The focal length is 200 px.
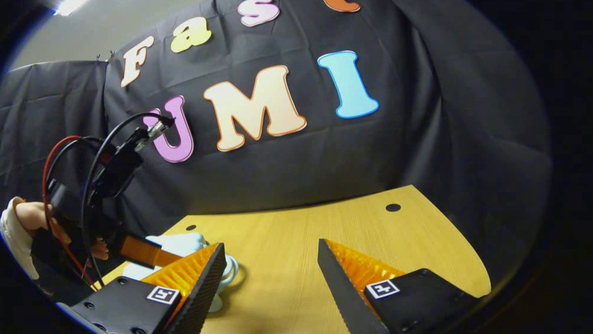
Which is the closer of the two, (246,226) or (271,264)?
(271,264)

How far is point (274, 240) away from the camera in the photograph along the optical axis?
1.929 ft

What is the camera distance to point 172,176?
2.692ft

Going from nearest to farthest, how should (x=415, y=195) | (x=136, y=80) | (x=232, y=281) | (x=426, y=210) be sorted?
(x=232, y=281), (x=426, y=210), (x=415, y=195), (x=136, y=80)

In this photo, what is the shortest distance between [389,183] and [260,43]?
0.904 m

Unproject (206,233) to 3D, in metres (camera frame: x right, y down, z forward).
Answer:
(-0.363, 0.317, 0.685)

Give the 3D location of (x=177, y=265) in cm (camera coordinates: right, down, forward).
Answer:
(-7.8, 7.8, 9.7)

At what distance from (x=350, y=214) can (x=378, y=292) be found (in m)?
0.614

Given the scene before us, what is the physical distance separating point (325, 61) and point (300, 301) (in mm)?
904

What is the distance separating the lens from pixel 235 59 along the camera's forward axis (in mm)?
707

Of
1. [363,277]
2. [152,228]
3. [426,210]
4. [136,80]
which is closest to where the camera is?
[363,277]

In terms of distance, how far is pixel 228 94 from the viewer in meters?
0.721

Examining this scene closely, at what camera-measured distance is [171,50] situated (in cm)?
71.5

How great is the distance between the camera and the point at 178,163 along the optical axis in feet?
2.610

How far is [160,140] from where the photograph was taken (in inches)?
30.29

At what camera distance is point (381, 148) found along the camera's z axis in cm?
71.3

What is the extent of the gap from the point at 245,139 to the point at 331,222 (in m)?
0.484

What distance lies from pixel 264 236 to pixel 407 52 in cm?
110.2

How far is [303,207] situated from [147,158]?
86.4 cm

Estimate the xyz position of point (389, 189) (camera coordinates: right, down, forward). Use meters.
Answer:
(0.410, 0.109, 0.770)

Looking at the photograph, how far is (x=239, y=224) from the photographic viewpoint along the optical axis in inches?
28.86

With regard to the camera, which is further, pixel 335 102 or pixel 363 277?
pixel 335 102

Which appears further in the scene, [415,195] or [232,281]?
[415,195]
